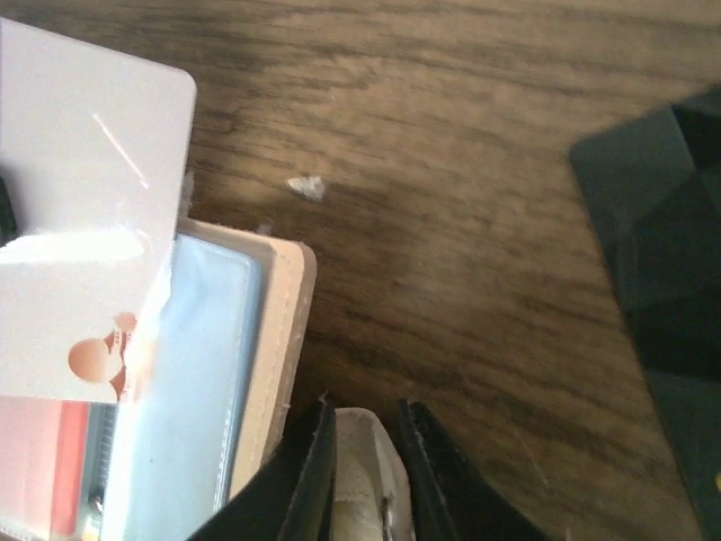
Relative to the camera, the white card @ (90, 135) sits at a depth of 4 inches.
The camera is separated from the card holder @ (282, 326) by 3 inches.
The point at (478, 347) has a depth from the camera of 4 inches.
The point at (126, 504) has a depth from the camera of 4 inches.
